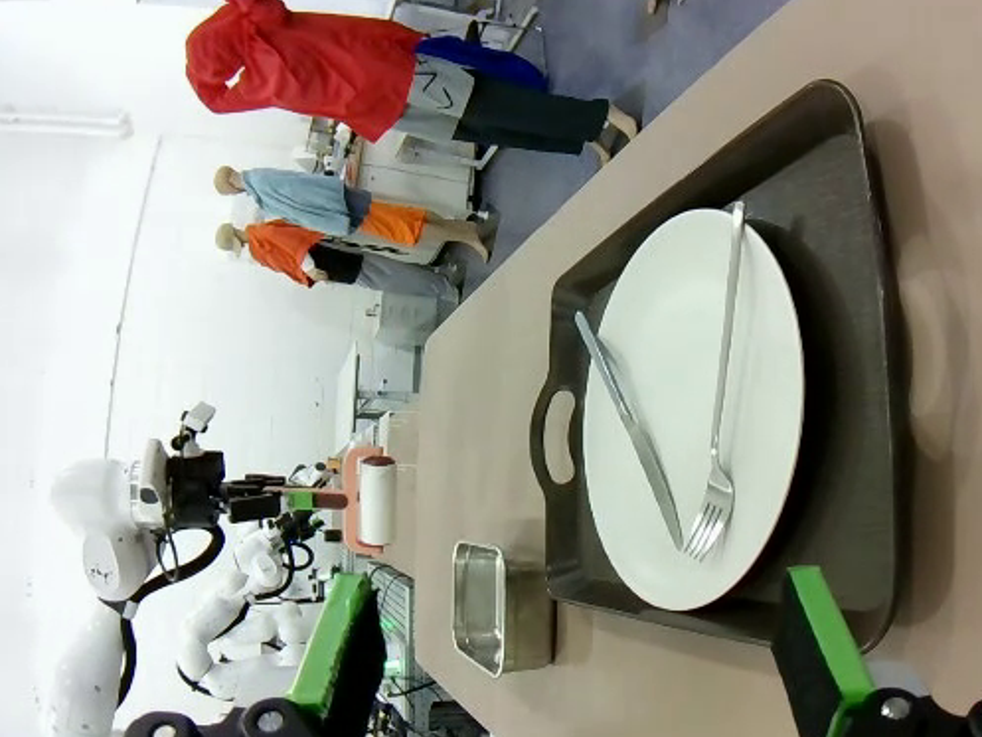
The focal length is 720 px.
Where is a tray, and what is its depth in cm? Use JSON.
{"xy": [801, 172], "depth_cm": 40.0}
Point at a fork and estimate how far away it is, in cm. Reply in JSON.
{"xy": [718, 502], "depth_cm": 42.4}
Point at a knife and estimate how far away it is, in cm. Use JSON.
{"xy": [643, 445], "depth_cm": 50.9}
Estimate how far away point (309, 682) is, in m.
0.102
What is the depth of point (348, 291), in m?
4.765
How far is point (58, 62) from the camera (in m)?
2.679
